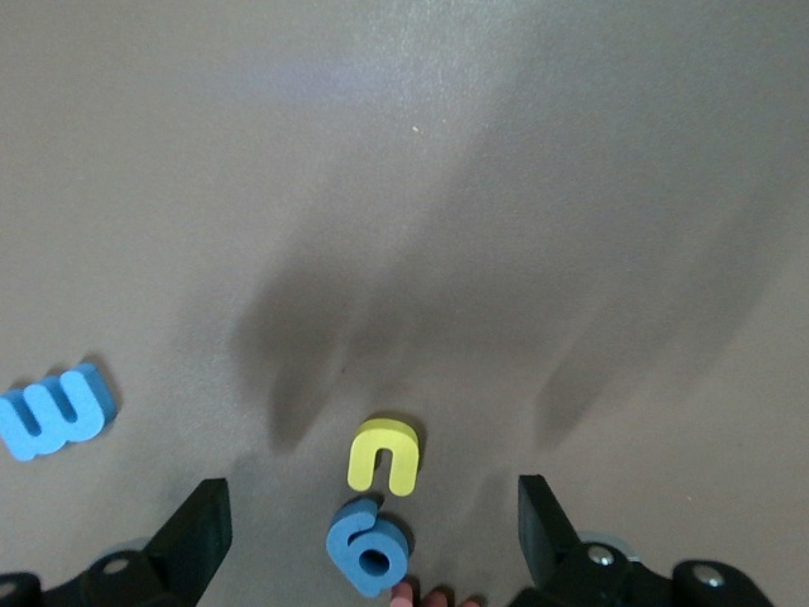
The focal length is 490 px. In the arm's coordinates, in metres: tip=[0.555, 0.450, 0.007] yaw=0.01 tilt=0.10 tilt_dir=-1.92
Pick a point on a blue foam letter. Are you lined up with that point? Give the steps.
Blue foam letter: pixel (367, 546)
Where the gripper would land: (376, 479)
Gap right in the picture ≈ -0.004 m
Gap up in the picture ≈ -0.027 m
Picture right, in the arm's axes = (cos(yaw), sin(yaw)) = (cos(0.01), sin(0.01)) = (1.000, 0.010)
Picture up, in the arm's axes = (-sin(yaw), cos(yaw)) = (-0.010, 1.000)
Move = gap right × picture right + gap up × picture up = -0.004 × (1.000, 0.010) + (-0.027) × (-0.010, 1.000) = (-0.004, -0.027) m
New position = tip + move = (0.555, 0.450) + (-0.004, -0.027) = (0.551, 0.423) m
Length of the move = √((-0.004)² + (-0.027)²) = 0.027 m
Lined up (within 0.02 m)? 0.027 ≥ 0.02, so no
